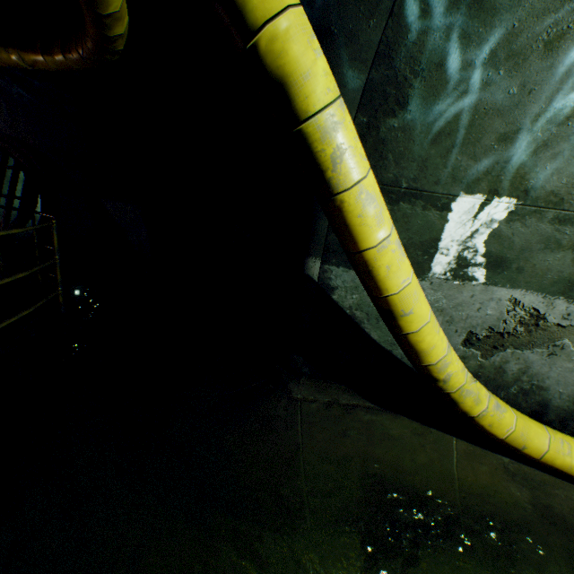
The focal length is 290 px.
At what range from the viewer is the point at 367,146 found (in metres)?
2.83

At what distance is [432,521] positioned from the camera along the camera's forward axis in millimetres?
2834

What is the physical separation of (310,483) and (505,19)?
4.29 meters

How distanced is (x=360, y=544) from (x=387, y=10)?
4.42 m

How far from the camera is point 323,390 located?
381 cm

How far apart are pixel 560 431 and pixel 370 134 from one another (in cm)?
412

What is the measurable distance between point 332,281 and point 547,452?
297 centimetres

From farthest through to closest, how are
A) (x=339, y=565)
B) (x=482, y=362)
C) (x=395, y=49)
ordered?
(x=482, y=362) → (x=339, y=565) → (x=395, y=49)

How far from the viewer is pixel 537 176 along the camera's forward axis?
282 cm

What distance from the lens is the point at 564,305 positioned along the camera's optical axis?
318 cm

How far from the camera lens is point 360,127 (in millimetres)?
2725

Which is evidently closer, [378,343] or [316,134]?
[316,134]

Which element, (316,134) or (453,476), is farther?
(453,476)

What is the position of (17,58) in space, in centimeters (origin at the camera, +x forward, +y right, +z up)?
(452, -424, 359)

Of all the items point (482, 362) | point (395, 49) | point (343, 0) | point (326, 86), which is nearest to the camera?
point (326, 86)

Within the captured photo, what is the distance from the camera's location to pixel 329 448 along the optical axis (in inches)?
133

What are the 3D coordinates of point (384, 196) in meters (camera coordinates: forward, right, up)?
(3.11, 1.05, 0.98)

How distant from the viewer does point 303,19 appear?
1569mm

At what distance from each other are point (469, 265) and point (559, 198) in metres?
0.99

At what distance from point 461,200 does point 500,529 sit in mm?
3344

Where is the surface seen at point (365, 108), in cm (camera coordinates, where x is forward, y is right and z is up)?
(260, 71, 162)

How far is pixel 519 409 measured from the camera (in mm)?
3590

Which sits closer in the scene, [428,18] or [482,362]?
[428,18]
